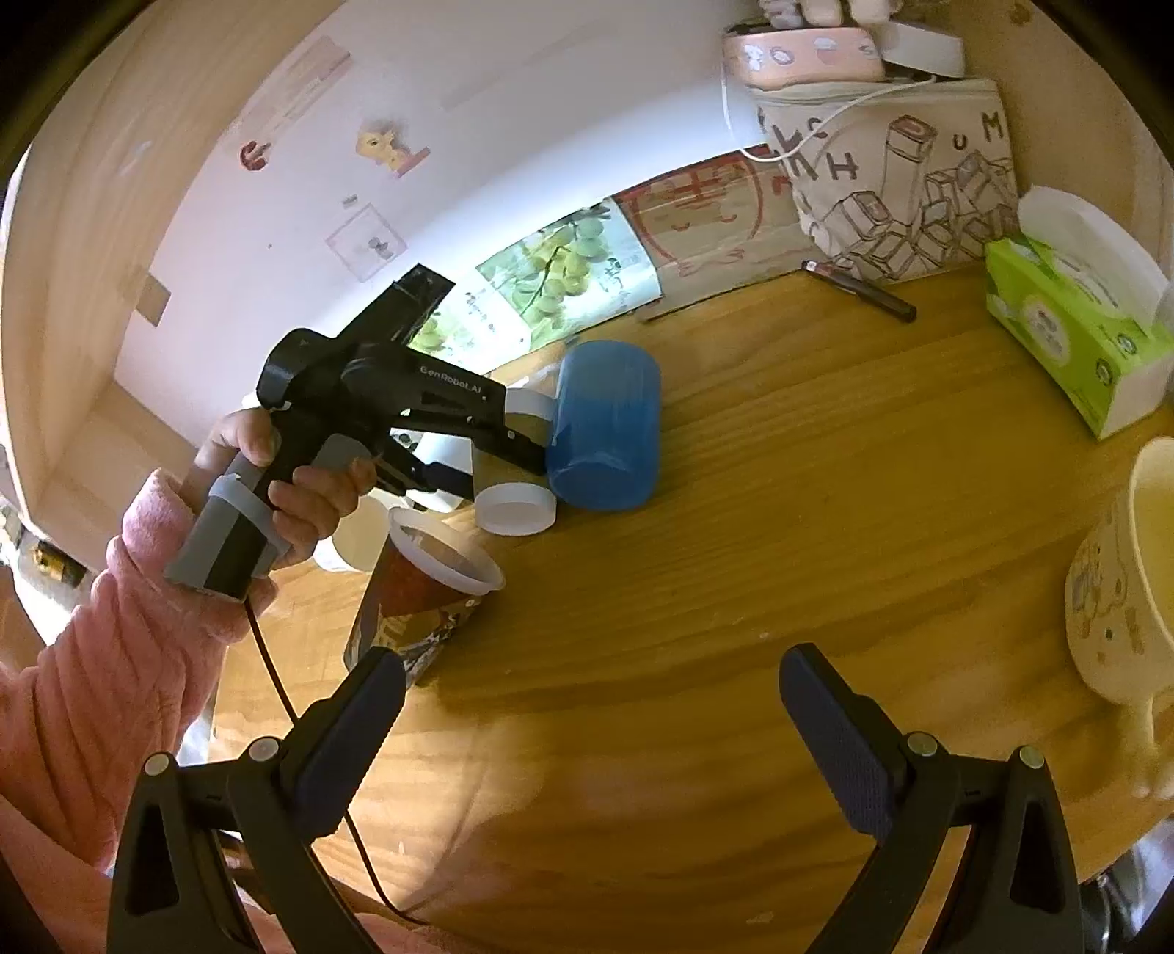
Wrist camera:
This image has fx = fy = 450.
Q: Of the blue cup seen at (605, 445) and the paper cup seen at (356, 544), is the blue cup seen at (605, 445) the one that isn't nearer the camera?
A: no
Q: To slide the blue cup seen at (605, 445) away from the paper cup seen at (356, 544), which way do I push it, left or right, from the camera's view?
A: right
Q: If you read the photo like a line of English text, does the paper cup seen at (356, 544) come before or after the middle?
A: before
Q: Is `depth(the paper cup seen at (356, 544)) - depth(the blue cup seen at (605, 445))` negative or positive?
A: positive
